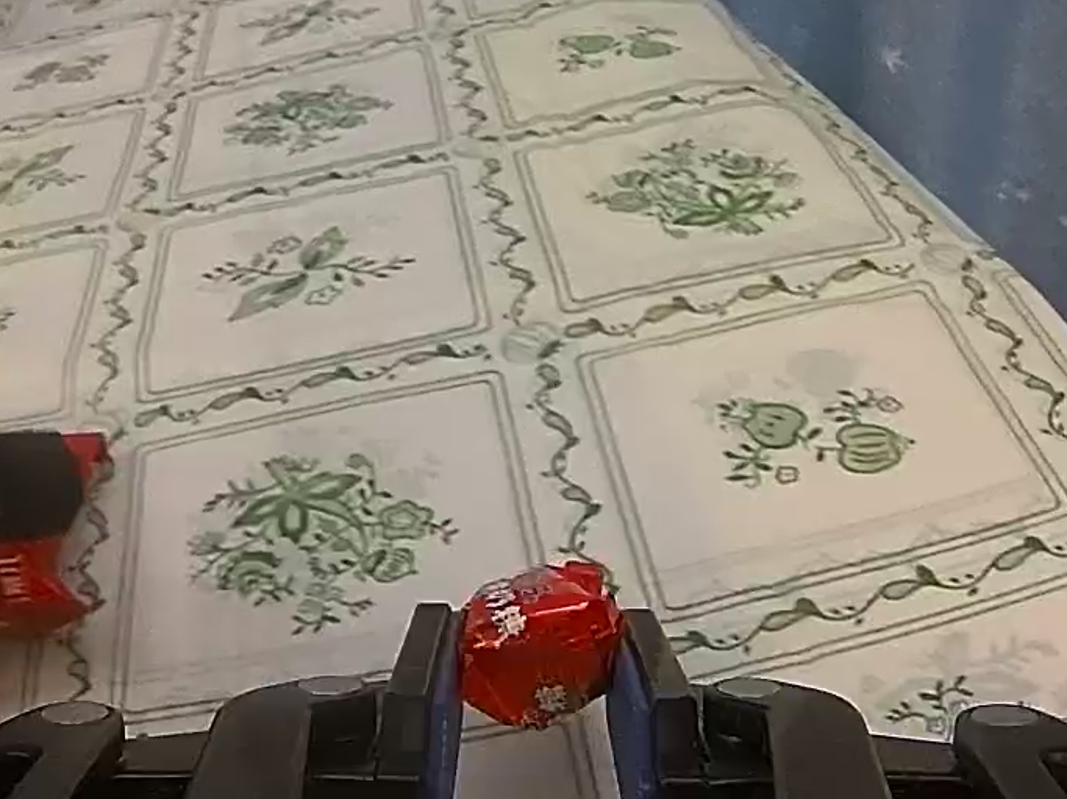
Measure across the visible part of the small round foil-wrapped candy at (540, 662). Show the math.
Actual size: about 1.9 cm
Endpoints: (540, 567), (540, 727)
Apparent size = 727 - 567 = 160 px
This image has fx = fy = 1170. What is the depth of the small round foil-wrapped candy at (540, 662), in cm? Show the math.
Depth = focal length * actual size / apparent size = 1170 * 1.9 / 160 = 13.9 cm
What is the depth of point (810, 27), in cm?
71.3
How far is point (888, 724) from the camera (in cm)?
17.9
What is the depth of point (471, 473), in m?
0.24
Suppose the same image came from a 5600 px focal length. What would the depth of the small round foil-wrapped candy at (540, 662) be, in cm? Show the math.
Depth = focal length * actual size / apparent size = 5600 * 1.9 / 160 = 66.5 cm
